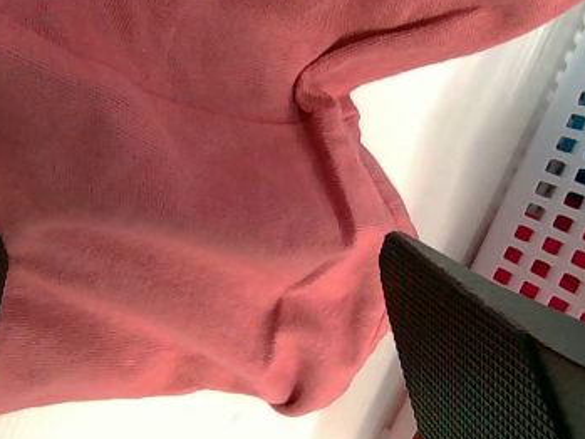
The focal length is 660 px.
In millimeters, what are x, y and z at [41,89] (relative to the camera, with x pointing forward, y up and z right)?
(123, 26, -50)

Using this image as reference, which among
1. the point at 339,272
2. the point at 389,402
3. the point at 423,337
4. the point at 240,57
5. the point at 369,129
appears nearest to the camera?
the point at 423,337

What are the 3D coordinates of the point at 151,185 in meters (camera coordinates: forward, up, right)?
(0.143, 0.008, -0.031)

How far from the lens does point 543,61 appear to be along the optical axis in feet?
0.997

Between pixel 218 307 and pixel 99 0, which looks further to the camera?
pixel 218 307

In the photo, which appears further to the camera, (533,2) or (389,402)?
(389,402)

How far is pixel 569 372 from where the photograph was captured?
0.265 feet

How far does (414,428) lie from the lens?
1.050 feet

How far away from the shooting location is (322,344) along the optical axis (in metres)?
0.208

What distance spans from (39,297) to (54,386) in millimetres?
27

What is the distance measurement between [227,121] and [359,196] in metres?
0.044

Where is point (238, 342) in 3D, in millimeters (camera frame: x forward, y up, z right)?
(185, -34, -15)

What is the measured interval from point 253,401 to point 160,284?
0.351 ft

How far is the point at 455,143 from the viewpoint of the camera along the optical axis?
0.916ft

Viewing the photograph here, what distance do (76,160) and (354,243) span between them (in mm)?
83

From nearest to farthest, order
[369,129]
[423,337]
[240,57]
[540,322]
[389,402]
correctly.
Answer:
[540,322], [423,337], [240,57], [369,129], [389,402]

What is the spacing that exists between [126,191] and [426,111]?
5.84 inches

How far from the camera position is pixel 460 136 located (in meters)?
0.280

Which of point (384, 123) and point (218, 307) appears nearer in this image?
point (218, 307)

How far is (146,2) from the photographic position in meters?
0.137

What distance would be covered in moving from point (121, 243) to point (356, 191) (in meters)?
0.068

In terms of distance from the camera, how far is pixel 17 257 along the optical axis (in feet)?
0.457

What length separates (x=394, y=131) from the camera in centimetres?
24.6
